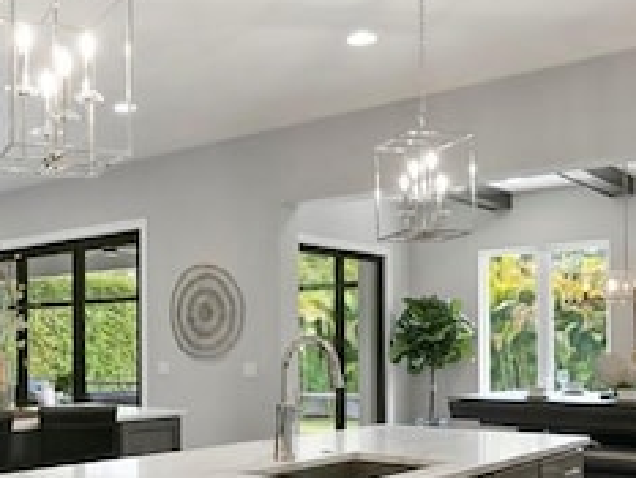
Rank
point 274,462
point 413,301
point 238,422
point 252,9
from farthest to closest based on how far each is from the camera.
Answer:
point 413,301, point 238,422, point 252,9, point 274,462

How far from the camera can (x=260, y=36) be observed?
4569 millimetres

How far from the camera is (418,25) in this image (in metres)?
4.61

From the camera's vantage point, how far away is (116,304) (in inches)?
292

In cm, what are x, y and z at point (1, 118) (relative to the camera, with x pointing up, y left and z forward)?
(86, 222, 570)

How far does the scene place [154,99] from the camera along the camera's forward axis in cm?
556

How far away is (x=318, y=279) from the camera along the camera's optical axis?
334 inches

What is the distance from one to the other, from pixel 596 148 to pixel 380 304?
14.9 feet

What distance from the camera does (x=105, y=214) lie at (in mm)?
7431

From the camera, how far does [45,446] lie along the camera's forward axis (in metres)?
3.67

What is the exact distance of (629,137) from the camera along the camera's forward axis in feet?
17.1

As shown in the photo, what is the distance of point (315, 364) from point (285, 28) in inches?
189

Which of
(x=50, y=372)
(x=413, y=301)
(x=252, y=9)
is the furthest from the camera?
(x=413, y=301)

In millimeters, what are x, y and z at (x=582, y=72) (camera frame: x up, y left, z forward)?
(909, -1427, 5396)

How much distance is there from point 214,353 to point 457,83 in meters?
2.61

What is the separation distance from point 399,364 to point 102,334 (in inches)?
142

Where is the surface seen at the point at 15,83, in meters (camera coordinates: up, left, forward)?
(0.47, 0.92, 2.47)

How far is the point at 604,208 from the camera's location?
9633mm

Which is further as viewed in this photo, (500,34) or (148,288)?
(148,288)

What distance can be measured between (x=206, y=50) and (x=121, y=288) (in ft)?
10.7

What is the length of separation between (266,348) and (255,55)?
232 centimetres

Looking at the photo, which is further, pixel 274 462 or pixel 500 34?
pixel 500 34
